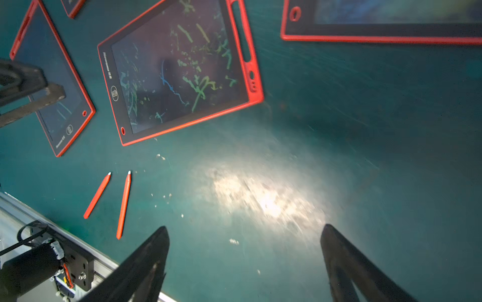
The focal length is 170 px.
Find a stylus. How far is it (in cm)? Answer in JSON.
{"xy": [128, 178], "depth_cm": 25.7}
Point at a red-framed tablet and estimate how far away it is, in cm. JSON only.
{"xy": [179, 77], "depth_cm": 20.9}
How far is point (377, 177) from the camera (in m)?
0.152
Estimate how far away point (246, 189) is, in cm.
19.6
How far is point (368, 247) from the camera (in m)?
0.161
